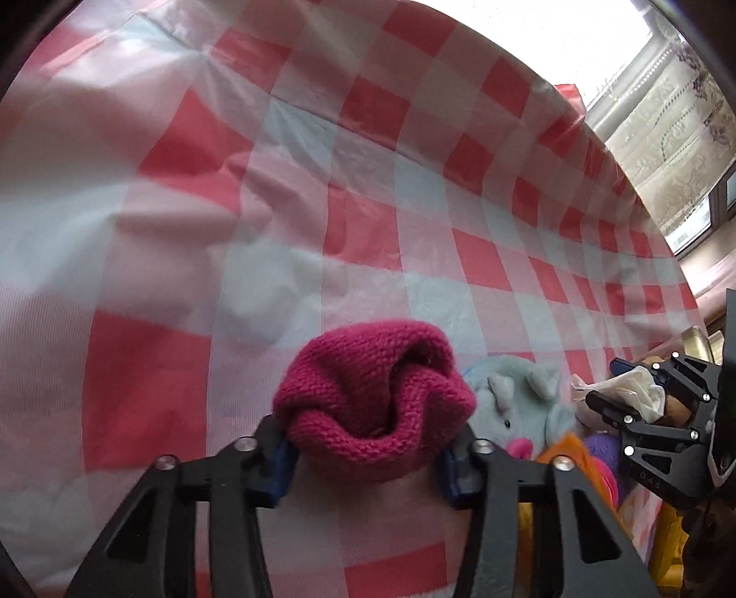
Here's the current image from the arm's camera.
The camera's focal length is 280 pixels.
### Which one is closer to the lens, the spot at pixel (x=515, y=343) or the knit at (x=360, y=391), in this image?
the knit at (x=360, y=391)

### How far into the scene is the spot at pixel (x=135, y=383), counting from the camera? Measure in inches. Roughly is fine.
3 in

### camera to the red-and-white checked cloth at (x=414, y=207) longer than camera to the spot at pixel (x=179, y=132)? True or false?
true

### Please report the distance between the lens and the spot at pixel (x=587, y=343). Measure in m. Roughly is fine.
0.25 m

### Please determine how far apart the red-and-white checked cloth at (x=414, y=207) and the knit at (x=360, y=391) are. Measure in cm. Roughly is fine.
18 cm

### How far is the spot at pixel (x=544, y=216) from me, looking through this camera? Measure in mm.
305 mm

